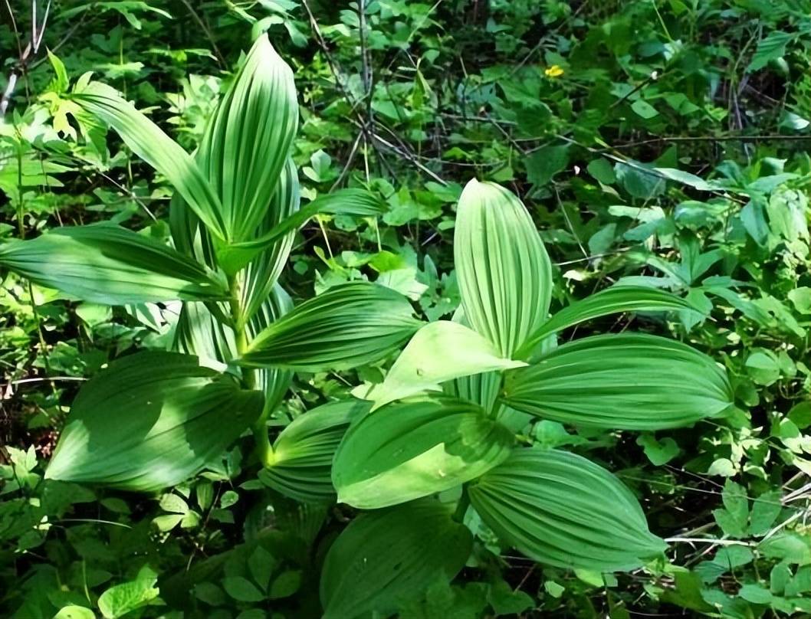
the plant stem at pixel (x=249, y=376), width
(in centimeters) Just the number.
1.4
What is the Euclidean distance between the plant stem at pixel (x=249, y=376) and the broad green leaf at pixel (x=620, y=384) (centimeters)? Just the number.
37.7
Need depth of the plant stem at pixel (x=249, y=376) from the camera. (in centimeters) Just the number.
115.5
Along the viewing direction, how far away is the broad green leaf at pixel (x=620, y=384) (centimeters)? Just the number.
101.2
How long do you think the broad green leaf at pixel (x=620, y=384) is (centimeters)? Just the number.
19.9
